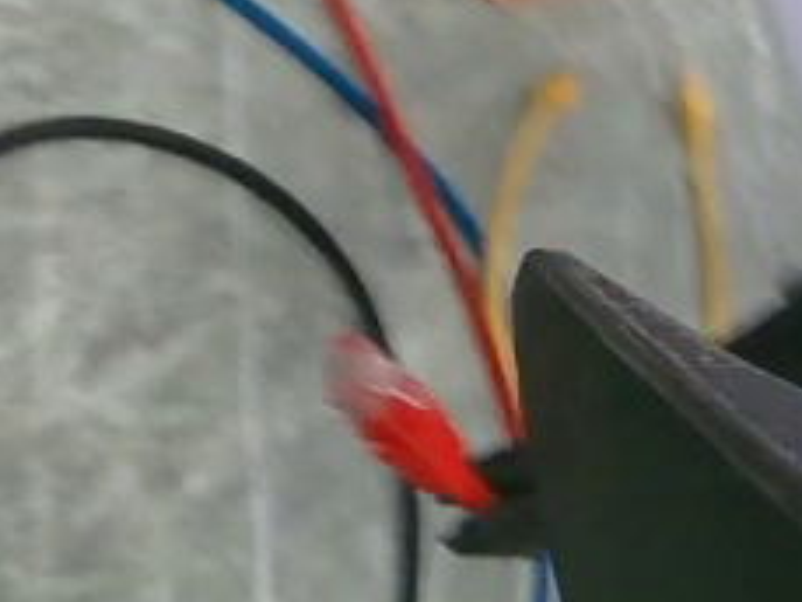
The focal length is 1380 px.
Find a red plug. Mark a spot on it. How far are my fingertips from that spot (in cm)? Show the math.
Where the fingertips would meet: at (150, 274), depth: about 14.9 cm
Red plug: at (401, 418), depth: about 22.8 cm
Forward = object depth - fingertip depth = 22.8 - 14.9 = 7.9 cm
Right of the fingertips: about 3.8 cm
Down from the fingertips: about 3.3 cm
Total distance = sqrt(forward^2 + right^2 + down^2) = sqrt(7.9^2 + 3.8^2 + 3.3^2) = 9.4 cm
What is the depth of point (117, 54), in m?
0.418
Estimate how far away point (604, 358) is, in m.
0.113
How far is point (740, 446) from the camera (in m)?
0.089
